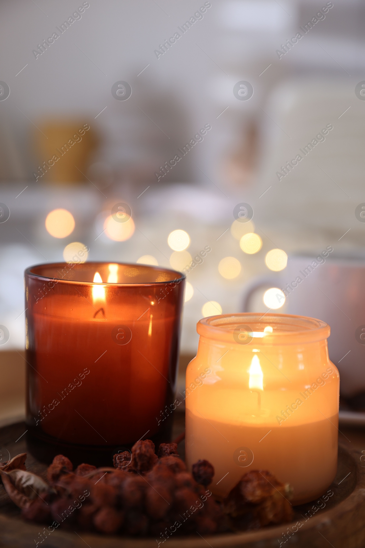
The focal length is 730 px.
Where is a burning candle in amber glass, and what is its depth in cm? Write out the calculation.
Pixel: (100, 353)
Opposite edges: (76, 458), (114, 264)
Size in the image = √((114 − 76)² + (458 − 264)²) = 198 px
True size ≈ 9.8 cm
Distance = focal length × true size / size in the image = 730 × 9.8 / 198 = 36.1 cm
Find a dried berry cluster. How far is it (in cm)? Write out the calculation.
Pixel: (132, 494)
Opposite edges: (25, 507), (213, 497)
Size in the image = √((213 − 25)² + (507 − 497)²) = 188 px
True size ≈ 7.5 cm
Distance = focal length × true size / size in the image = 730 × 7.5 / 188 = 29.1 cm
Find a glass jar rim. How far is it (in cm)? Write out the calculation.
Pixel: (97, 265)
Opposite edges: (25, 271), (185, 276)
Size in the image = √((185 − 25)² + (276 − 271)²) = 160 px
True size ≈ 8.7 cm
Distance = focal length × true size / size in the image = 730 × 8.7 / 160 = 39.7 cm
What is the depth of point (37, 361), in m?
0.37
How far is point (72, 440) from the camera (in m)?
0.36
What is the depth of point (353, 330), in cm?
44.2
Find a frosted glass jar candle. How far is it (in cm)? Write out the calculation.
Pixel: (264, 402)
Opposite edges: (243, 313), (294, 502)
Size in the image = √((294 − 243)² + (502 − 313)²) = 196 px
True size ≈ 9.0 cm
Distance = focal length × true size / size in the image = 730 × 9.0 / 196 = 33.5 cm
